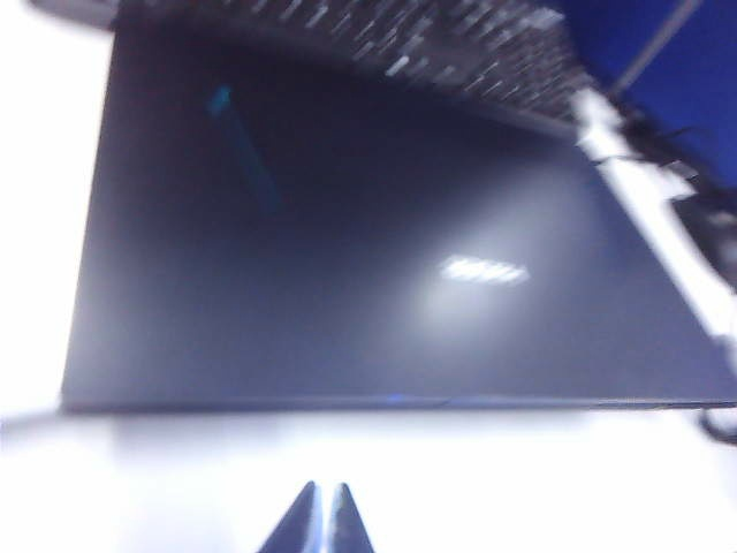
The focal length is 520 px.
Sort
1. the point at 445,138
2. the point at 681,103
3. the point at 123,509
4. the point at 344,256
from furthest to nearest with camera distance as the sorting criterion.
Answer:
1. the point at 681,103
2. the point at 445,138
3. the point at 344,256
4. the point at 123,509

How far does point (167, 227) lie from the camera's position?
0.682 ft

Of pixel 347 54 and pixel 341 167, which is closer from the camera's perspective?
pixel 341 167

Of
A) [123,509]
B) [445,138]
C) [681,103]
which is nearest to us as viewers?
[123,509]

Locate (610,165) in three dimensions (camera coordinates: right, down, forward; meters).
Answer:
(0.224, -0.108, 0.505)

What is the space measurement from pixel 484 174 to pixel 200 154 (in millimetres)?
179

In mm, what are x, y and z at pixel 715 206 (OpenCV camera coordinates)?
(302, -64, 471)

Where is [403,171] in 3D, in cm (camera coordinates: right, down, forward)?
(1.5, -6.2, 30.1)

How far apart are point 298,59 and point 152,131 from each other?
0.424 ft

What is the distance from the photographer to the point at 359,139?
303 millimetres

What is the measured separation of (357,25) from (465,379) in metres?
0.28

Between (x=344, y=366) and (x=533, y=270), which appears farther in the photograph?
(x=533, y=270)

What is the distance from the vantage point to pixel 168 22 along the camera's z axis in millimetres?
291

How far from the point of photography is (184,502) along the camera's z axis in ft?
0.56

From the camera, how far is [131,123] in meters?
0.24

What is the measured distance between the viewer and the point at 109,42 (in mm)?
288

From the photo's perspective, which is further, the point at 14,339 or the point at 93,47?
the point at 93,47

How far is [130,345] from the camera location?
0.17 m

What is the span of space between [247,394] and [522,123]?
332mm

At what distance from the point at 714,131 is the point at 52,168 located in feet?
2.54

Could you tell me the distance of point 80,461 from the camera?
6.52 inches

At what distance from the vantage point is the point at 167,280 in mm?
193

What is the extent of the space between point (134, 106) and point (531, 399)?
225 mm
